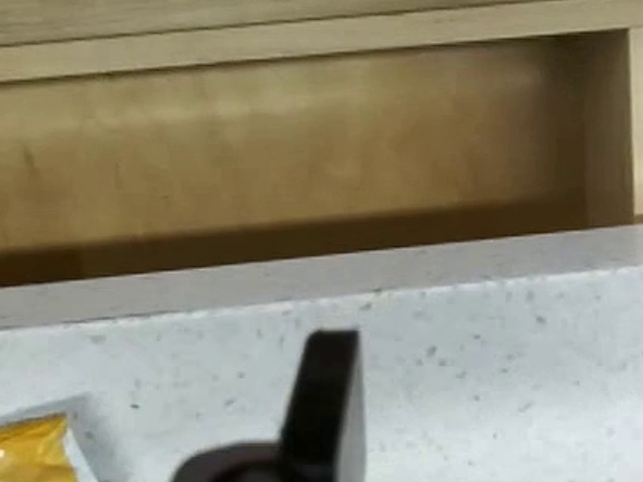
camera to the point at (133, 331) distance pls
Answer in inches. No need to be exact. ~12in.
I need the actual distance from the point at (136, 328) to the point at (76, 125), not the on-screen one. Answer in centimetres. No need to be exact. ~17cm.
